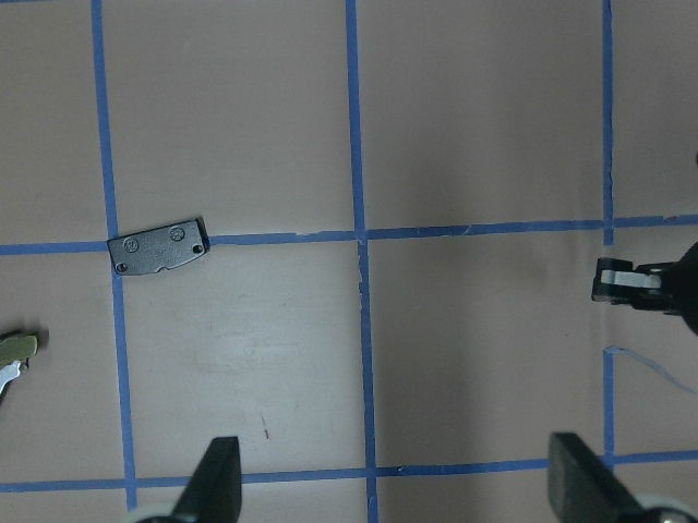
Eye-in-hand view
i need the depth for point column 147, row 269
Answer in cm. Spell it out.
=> Forty-eight centimetres
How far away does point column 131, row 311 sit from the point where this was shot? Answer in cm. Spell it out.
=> Forty-nine centimetres
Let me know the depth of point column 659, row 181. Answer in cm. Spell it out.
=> Forty-nine centimetres
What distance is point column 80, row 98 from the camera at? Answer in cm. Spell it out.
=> Forty-eight centimetres
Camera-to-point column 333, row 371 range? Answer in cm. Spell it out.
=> Fifty centimetres
